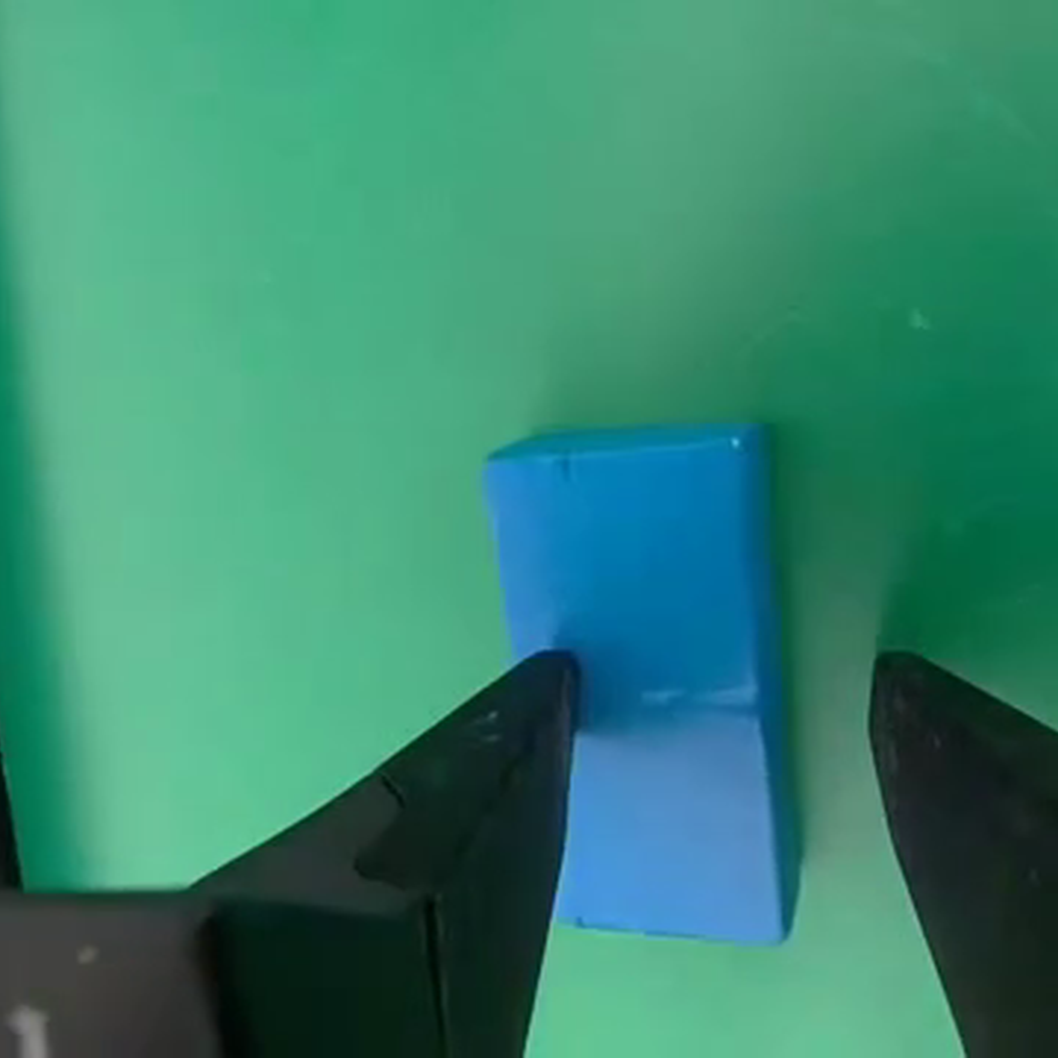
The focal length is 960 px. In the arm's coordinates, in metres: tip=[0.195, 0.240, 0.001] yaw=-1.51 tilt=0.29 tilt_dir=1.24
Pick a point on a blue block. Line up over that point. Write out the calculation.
Blue block: pixel (624, 589)
Spot straight below the gripper: (736, 704)
Gap right in the picture ≈ -0.012 m
Gap up in the picture ≈ 0.015 m
Picture right, in the arm's axes = (cos(yaw), sin(yaw)) = (cos(-1.51), sin(-1.51)) = (0.061, -0.998)
Picture up, in the arm's axes = (-sin(yaw), cos(yaw)) = (0.998, 0.061)
Move = gap right · picture right + gap up · picture up = -0.012 · (0.061, -0.998) + 0.015 · (0.998, 0.061) = (0.014, 0.013) m
New position = tip + move = (0.195, 0.240) + (0.014, 0.013) = (0.209, 0.253) m
Distance to move = √(0.014² + 0.013²) = 0.019 m
Lined up before the move (within 0.02 m)? 0.019 < 0.02, so yes
